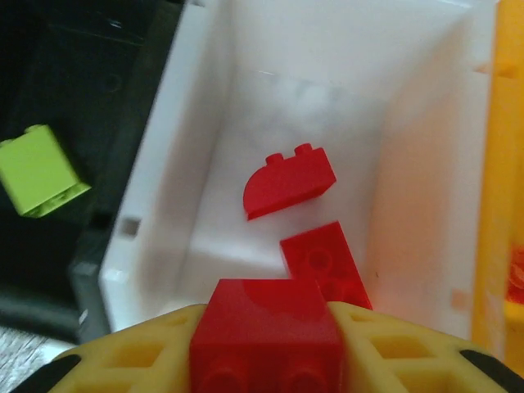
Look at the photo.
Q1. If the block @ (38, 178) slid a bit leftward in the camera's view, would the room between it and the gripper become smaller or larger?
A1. Larger

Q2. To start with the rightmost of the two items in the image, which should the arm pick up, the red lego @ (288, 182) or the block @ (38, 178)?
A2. The red lego

